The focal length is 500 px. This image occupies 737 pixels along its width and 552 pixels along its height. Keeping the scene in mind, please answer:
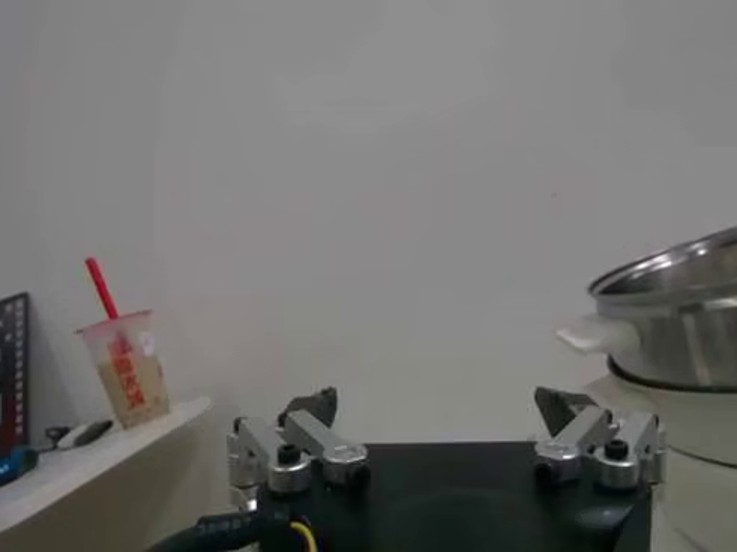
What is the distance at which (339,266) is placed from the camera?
29.70 inches

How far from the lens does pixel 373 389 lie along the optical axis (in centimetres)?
75.3

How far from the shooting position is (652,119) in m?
0.659

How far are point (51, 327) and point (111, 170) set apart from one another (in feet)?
0.921

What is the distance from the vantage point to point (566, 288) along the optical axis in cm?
69.1

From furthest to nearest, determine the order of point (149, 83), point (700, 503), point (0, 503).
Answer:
point (149, 83)
point (0, 503)
point (700, 503)

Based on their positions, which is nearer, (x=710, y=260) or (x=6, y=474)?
(x=710, y=260)

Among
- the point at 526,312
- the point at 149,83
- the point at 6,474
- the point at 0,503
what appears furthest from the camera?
the point at 149,83

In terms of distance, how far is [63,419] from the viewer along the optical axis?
0.854 meters

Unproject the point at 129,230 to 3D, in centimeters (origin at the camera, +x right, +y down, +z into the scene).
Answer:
(-37.9, -7.3, 82.1)

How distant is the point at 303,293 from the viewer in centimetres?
76.7

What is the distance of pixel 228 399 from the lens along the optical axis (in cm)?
79.9

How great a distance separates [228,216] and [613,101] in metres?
0.589

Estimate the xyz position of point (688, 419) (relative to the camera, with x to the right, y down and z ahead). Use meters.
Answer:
(0.234, 0.105, 0.342)

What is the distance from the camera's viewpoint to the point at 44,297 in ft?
2.807

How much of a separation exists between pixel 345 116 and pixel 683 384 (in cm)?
57.7

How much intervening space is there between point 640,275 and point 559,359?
0.761 feet

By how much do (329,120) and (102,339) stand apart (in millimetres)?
432

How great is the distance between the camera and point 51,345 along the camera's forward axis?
856 millimetres

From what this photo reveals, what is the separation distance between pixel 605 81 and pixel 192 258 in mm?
667

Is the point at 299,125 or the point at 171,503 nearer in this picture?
the point at 299,125

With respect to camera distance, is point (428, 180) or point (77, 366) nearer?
point (428, 180)

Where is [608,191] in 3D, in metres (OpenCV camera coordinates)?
(0.339, -0.120, 0.674)
